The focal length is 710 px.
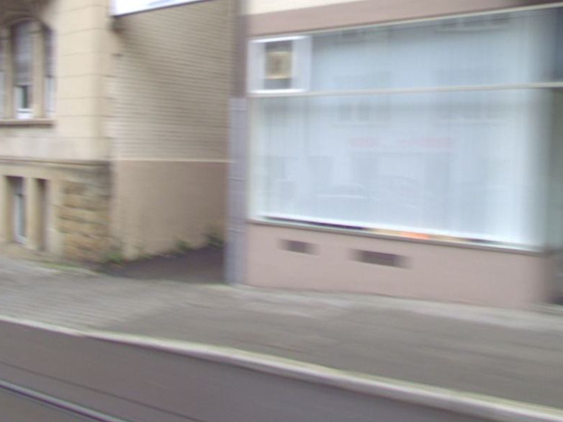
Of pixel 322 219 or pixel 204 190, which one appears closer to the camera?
pixel 322 219

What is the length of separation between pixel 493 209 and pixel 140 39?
24.4 ft

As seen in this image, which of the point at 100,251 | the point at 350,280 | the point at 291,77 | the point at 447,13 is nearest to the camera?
the point at 447,13

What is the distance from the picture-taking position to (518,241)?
7.92 metres

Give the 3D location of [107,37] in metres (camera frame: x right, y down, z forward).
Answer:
(-3.03, -2.93, 12.09)

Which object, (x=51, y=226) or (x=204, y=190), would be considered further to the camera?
(x=204, y=190)

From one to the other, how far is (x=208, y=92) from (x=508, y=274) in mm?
8076

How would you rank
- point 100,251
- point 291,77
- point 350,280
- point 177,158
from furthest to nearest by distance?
point 177,158 → point 100,251 → point 291,77 → point 350,280

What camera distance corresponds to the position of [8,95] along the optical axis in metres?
14.3

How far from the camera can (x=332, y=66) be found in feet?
30.0

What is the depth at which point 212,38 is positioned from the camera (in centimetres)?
1413

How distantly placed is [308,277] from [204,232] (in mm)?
5268

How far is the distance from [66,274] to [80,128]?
2.49m

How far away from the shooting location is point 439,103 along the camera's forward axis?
27.2 feet

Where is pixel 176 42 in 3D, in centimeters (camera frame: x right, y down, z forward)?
(-202, -314, 1338)

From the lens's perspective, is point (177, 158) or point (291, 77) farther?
point (177, 158)

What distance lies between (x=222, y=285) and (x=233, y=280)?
0.41m

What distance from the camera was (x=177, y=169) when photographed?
44.3 feet

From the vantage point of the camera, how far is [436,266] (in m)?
8.22

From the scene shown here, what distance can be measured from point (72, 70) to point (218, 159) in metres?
3.48

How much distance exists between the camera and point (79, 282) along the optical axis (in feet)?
37.3

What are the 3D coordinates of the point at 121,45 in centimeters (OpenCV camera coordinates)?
(-285, -285, 1239)

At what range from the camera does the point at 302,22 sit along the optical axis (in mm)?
9139
